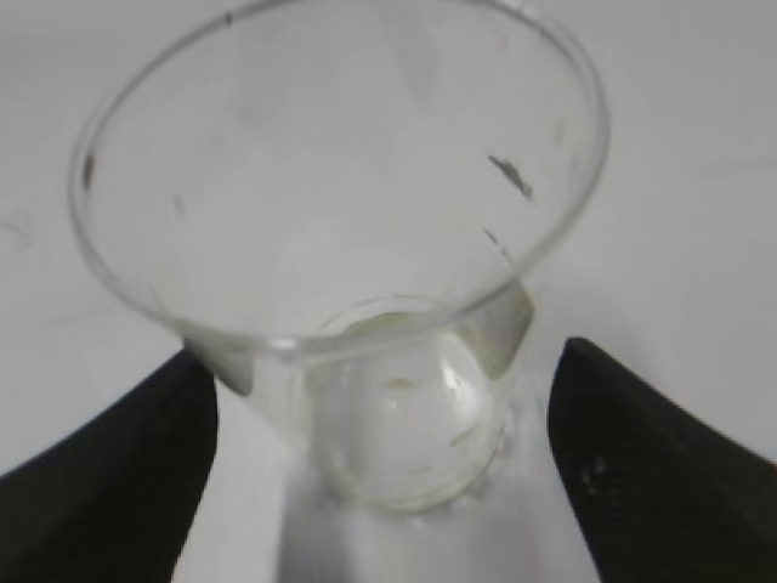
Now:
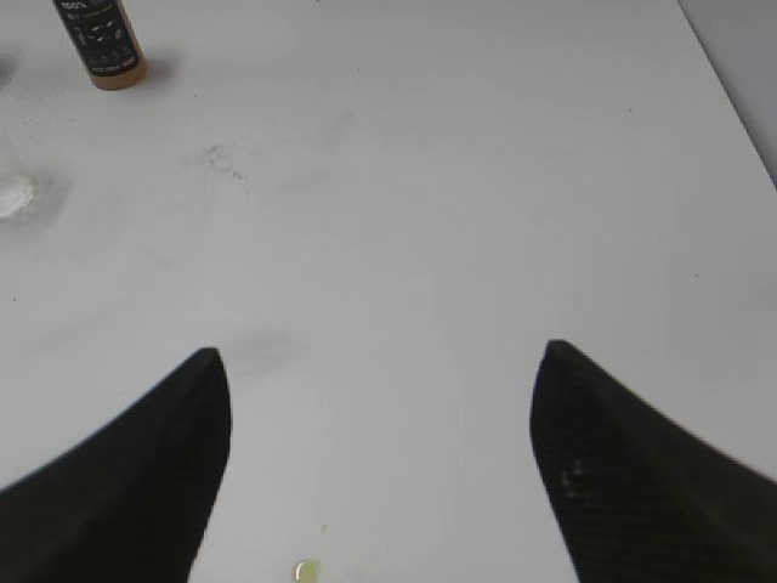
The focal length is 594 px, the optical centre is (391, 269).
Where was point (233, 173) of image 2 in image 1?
out of view
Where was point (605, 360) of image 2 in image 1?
out of view
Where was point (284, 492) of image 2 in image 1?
out of view
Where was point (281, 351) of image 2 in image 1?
out of view
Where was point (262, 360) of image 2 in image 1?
out of view
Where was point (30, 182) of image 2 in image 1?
out of view
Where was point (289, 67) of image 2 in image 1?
[141, 50]
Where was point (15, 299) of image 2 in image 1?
out of view
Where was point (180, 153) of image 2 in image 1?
out of view
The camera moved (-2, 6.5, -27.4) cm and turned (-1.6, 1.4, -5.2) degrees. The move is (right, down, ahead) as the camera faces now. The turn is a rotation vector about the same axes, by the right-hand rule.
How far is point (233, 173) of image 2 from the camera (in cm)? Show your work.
Same point in image 1: out of view, so can't triangulate
Depth by eye ≈ 46.6 cm
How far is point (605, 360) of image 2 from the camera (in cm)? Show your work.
Same point in image 1: out of view, so can't triangulate
Depth by eye ≈ 36.5 cm
